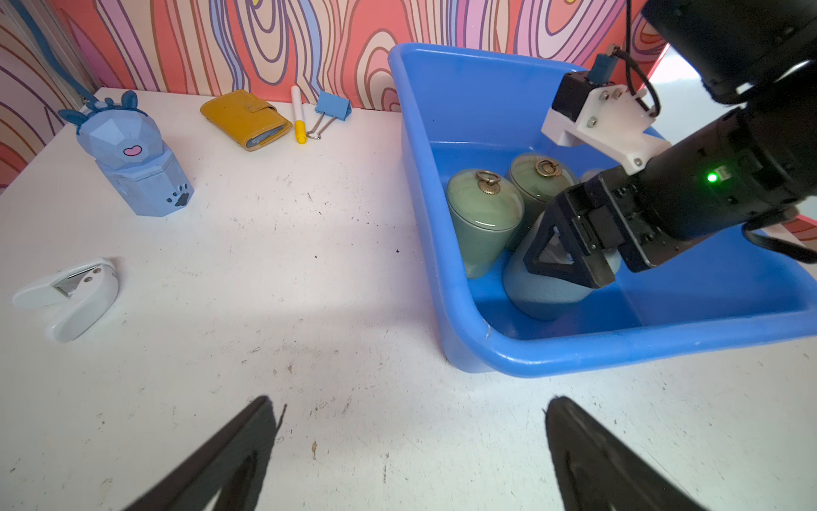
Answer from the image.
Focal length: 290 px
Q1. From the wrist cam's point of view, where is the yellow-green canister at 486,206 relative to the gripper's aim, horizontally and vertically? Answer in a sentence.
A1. I'd say 71 millimeters right and 3 millimeters up.

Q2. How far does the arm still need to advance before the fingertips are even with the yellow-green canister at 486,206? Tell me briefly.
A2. 192 millimeters.

